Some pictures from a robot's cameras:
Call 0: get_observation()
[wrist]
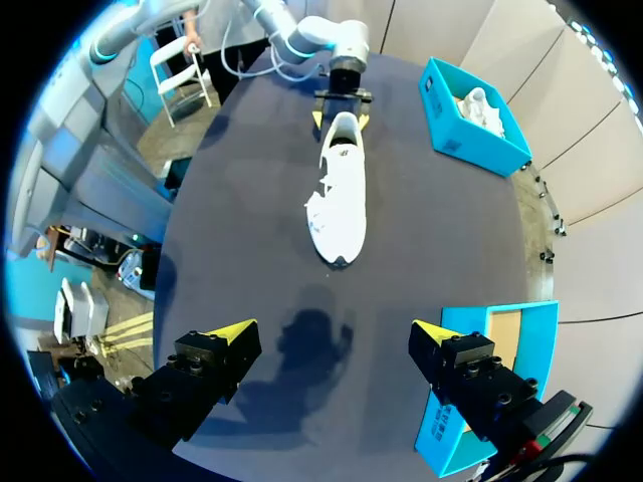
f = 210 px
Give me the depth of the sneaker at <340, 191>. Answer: 355 millimeters.
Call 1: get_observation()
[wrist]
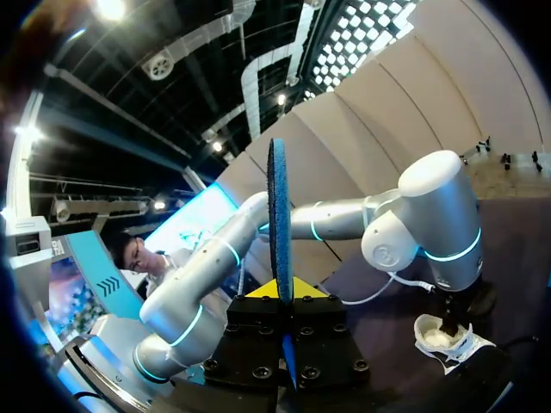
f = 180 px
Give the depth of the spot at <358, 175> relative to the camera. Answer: 1859 millimeters.
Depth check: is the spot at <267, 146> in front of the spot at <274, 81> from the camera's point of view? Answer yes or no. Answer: Yes.
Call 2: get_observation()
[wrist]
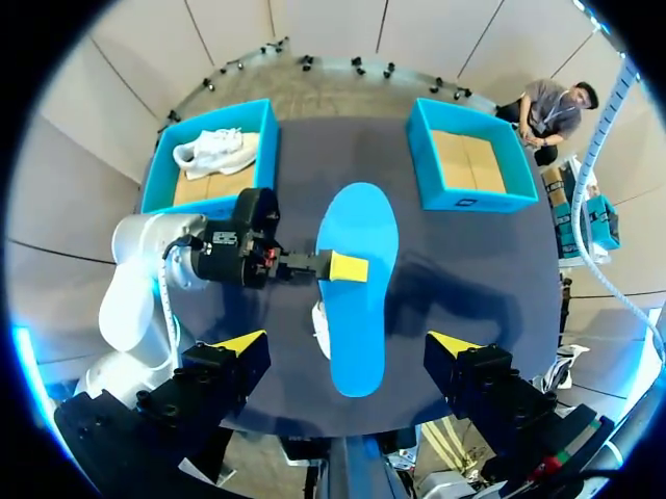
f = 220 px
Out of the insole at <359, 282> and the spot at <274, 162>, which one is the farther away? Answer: The spot at <274, 162>.
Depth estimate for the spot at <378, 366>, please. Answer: 217 millimeters.
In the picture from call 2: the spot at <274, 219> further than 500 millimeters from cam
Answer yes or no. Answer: No.
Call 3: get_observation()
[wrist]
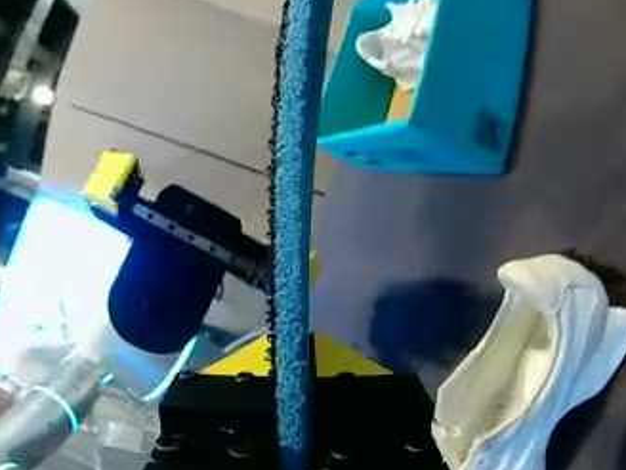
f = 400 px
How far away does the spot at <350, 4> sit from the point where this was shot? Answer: 1767 millimeters.
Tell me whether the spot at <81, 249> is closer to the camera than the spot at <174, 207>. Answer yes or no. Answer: No.
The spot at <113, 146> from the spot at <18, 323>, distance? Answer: 1002 millimeters.
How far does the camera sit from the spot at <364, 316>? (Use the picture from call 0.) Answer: 382 millimeters.
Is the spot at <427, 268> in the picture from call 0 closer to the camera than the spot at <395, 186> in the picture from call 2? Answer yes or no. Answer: Yes.
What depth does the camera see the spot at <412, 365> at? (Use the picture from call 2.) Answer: 521 millimeters.
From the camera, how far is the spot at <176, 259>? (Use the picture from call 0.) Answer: 373 millimeters.
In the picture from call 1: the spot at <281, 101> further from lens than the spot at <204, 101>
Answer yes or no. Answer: Yes.
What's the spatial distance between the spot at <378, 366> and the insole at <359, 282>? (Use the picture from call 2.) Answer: 97 millimeters.
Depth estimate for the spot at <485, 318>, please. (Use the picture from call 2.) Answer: 549 millimeters.
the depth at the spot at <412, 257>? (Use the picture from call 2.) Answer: 558 millimeters.
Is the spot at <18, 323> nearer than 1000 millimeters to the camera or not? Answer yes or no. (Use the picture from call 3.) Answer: No.
